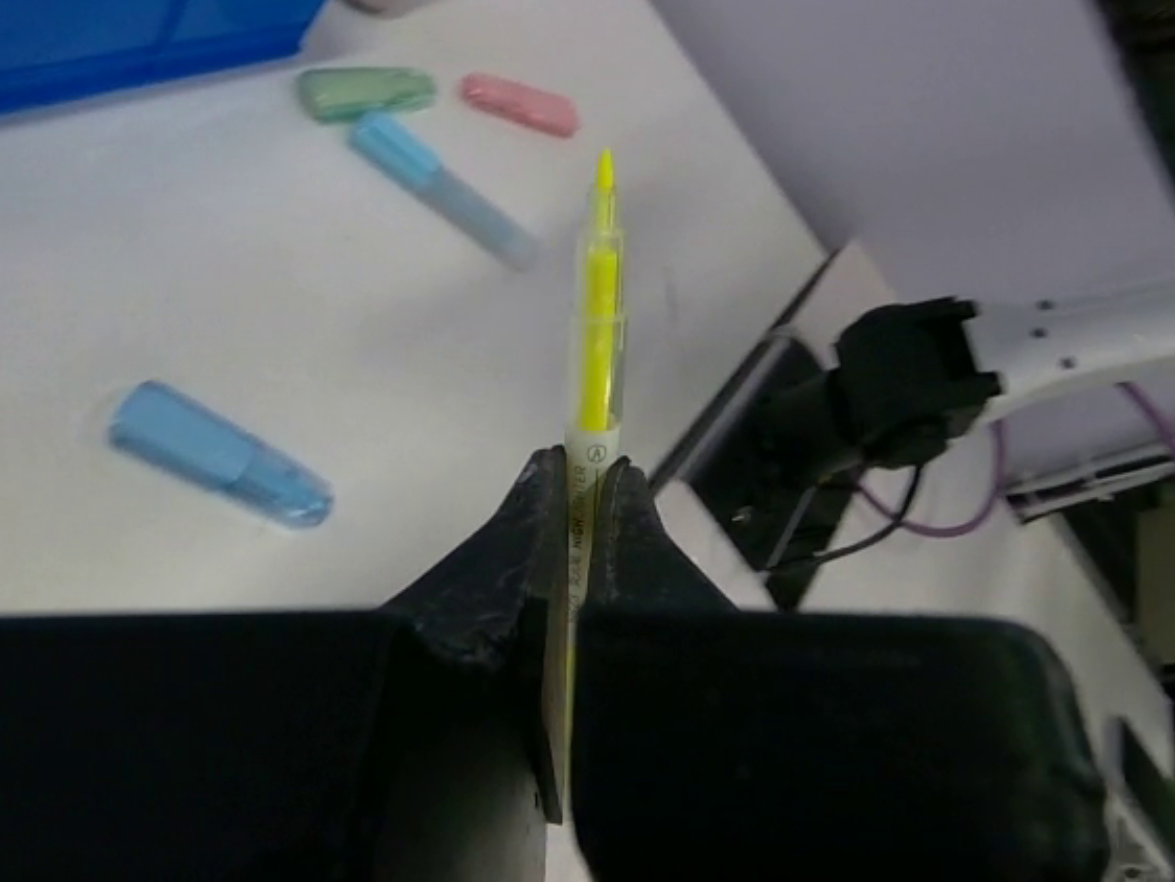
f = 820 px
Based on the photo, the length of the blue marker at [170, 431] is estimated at 85 mm.
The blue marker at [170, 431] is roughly 26 mm across.
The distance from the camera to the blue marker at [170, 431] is 297 mm.
